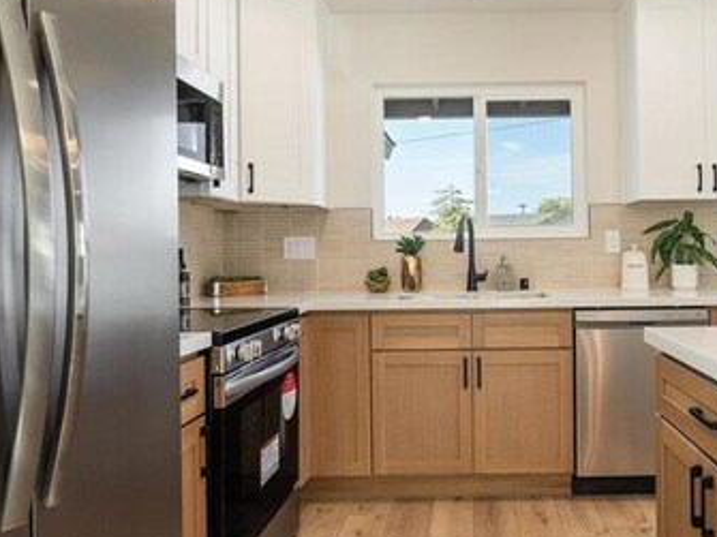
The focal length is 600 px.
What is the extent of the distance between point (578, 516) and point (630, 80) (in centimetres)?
224

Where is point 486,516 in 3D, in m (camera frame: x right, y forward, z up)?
(0.58, 2.65, -1.10)

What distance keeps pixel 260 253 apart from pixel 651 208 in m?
2.28

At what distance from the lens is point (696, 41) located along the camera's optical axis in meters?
2.87

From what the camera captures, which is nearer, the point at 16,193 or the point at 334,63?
the point at 16,193

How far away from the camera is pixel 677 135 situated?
292 centimetres

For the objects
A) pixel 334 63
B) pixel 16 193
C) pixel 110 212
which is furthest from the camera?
pixel 334 63

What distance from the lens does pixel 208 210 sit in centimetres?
342

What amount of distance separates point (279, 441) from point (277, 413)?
105mm

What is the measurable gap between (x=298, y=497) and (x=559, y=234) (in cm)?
195

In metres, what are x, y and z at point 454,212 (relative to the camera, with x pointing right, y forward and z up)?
(0.58, 3.51, 0.33)

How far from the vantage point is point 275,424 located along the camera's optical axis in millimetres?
2373

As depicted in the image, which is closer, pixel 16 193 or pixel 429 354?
pixel 16 193

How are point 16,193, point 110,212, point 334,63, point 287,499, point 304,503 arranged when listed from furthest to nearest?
point 334,63
point 304,503
point 287,499
point 110,212
point 16,193

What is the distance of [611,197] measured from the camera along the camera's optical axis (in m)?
3.31

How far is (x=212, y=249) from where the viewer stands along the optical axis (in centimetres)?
347

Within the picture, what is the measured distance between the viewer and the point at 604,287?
10.8 feet

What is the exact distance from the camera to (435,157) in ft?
11.7

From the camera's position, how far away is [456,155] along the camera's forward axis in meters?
3.53

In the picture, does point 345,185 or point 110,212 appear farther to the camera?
point 345,185

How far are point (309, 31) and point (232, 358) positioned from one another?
194 cm

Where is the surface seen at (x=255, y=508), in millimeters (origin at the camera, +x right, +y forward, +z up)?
(-325, 2165, -808)

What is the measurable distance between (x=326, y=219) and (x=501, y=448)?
1.63 metres
